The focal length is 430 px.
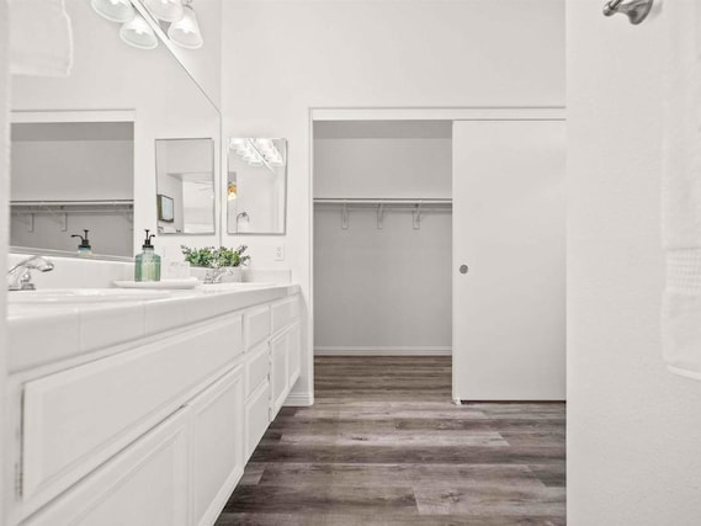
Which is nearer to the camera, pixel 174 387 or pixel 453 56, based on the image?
pixel 174 387

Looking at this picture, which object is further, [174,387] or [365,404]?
[365,404]

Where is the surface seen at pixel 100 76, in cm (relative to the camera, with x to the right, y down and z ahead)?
(-91, -68, 156)

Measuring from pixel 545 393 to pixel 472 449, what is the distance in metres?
1.06

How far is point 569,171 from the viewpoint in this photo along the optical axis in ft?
3.16

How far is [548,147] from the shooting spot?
9.38 ft

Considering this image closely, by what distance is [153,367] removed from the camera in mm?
764

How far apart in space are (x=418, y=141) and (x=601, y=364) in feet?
11.8

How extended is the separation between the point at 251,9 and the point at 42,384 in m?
2.93

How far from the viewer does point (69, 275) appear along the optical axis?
4.76 ft

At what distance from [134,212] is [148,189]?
0.15m

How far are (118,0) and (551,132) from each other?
100 inches

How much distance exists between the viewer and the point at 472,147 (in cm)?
287

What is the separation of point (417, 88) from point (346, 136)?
2.25 ft

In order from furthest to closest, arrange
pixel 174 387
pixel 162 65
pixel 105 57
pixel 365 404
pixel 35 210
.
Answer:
1. pixel 365 404
2. pixel 162 65
3. pixel 105 57
4. pixel 35 210
5. pixel 174 387

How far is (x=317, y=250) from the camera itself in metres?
4.36

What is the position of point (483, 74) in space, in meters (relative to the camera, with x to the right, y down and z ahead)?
(0.89, -1.26, 2.84)

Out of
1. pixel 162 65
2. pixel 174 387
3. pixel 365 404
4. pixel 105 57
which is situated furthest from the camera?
pixel 365 404

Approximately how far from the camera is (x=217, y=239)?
2801 millimetres

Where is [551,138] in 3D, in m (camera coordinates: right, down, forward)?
(1.35, -0.83, 2.85)

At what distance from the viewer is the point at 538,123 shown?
286 centimetres

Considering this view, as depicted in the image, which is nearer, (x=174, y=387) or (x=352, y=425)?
(x=174, y=387)

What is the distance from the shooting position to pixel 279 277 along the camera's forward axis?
2.78 m
